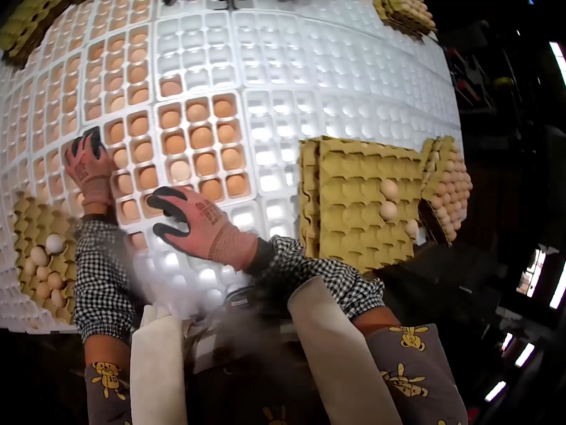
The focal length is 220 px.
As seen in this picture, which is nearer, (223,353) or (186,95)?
(223,353)

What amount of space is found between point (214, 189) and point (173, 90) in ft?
0.773

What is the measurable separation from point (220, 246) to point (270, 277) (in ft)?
0.253

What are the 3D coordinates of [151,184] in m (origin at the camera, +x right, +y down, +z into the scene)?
(-0.265, -0.058, 0.378)

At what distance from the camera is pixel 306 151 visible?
41.7 centimetres

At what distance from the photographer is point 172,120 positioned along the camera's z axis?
380 millimetres

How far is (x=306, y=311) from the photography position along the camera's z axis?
19.5cm

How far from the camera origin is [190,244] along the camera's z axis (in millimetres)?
268

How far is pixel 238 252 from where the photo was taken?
0.279m

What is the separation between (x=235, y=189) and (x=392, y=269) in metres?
1.897

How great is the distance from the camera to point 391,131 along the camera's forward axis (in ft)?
1.894

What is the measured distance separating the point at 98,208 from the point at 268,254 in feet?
1.045

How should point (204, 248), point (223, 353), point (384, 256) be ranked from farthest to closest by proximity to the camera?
point (384, 256)
point (204, 248)
point (223, 353)

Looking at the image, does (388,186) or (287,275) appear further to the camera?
(388,186)

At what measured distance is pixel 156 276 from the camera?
0.402 m

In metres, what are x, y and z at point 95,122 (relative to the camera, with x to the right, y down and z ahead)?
(-0.384, -0.187, 0.293)

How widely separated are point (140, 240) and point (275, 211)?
1.058ft

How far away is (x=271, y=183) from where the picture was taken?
1.661 feet

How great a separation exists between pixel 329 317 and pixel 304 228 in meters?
0.292

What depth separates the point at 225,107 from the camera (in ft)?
1.405

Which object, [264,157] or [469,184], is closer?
[264,157]

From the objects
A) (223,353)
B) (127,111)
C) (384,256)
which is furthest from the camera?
(384,256)

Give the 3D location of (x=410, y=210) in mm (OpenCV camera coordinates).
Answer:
(315, -4, 472)
